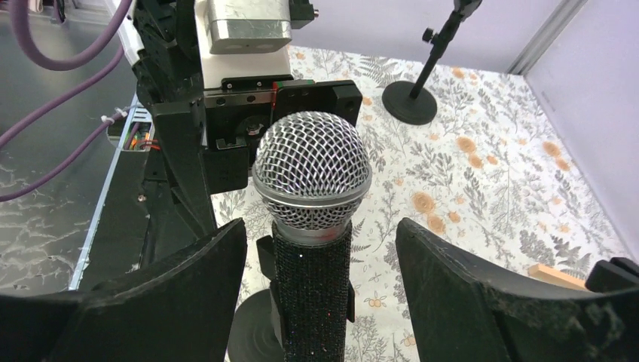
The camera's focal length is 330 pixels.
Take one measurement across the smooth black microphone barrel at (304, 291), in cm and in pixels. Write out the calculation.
Physical size ≈ 3.5 cm
Edges: (279, 291), (347, 291)
Apparent size = 347 − 279 = 68 px
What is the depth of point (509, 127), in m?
0.68
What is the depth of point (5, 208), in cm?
40.1
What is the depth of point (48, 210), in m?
0.41
